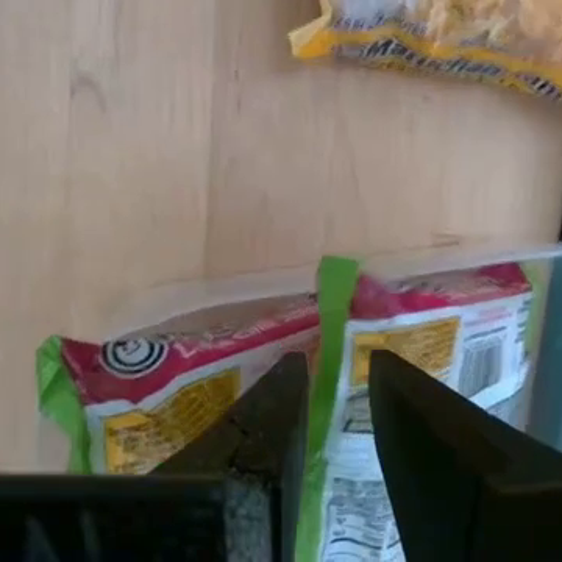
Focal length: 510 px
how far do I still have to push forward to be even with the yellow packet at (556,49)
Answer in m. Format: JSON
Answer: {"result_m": 0.094}
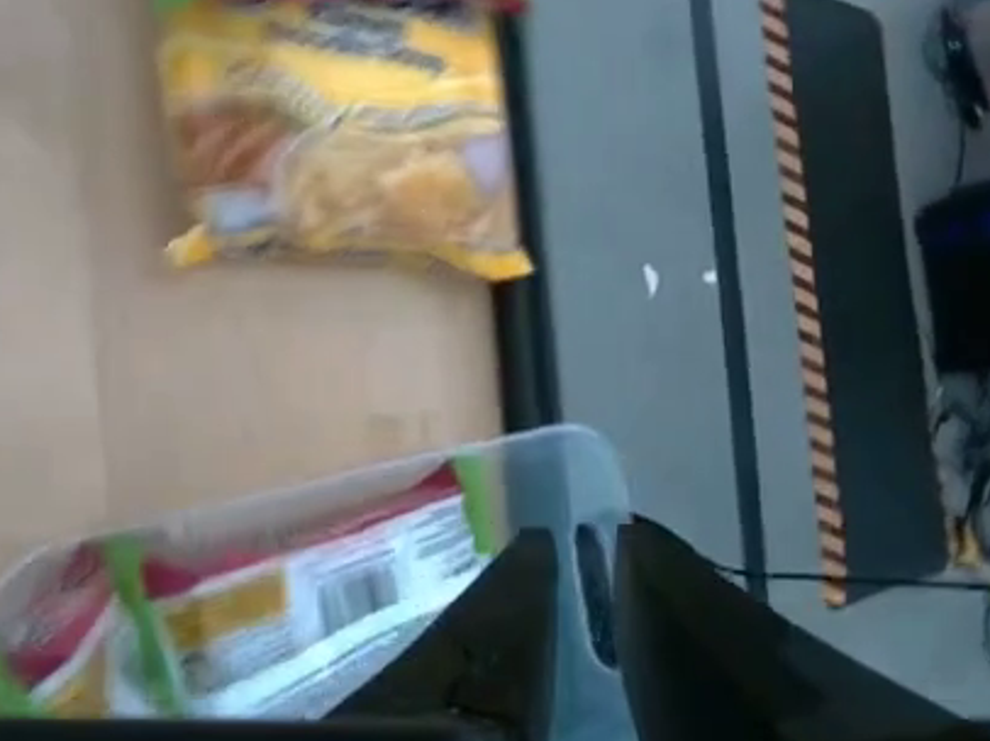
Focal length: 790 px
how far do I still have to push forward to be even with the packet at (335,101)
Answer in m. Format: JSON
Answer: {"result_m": 0.201}
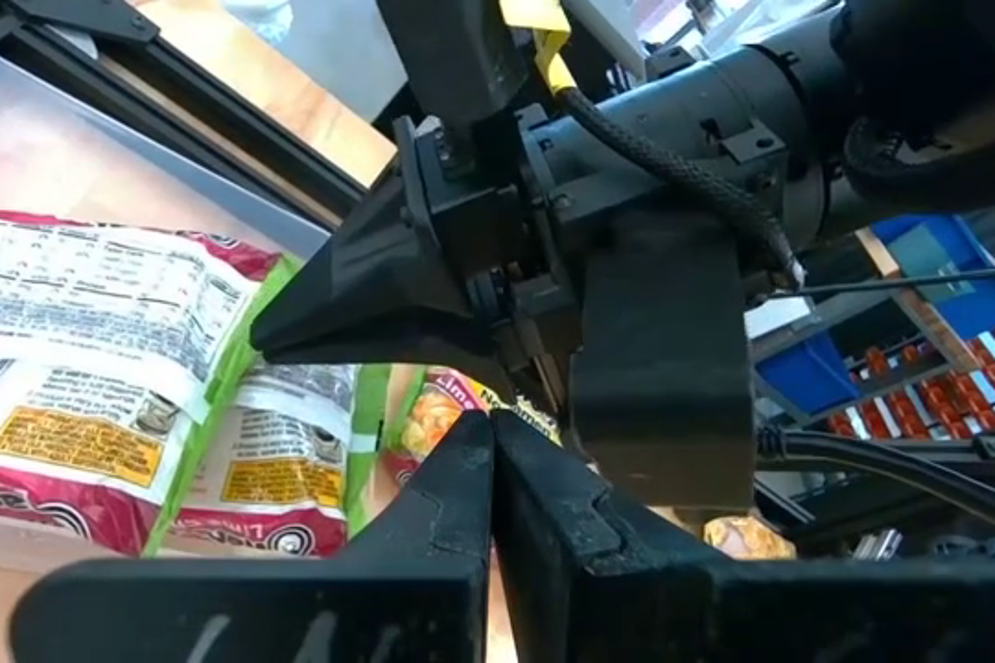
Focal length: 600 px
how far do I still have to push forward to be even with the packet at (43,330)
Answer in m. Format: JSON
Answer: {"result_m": 0.067}
